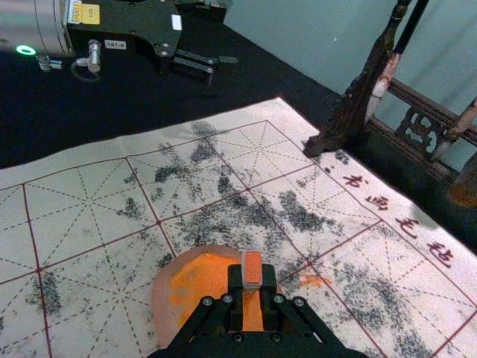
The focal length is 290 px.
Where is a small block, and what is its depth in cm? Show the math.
Pixel: (251, 269)
Opposite edges: (251, 250), (251, 288)
Apparent size = 288 - 250 = 38 px
Physical size: about 1.9 cm
Depth = focal length * physical size / apparent size = 290 * 1.9 / 38 = 14.5 cm
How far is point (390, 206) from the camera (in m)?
0.312
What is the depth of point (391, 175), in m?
0.349
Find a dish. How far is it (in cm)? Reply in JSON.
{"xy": [177, 292], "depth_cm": 21.3}
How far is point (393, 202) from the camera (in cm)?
31.7
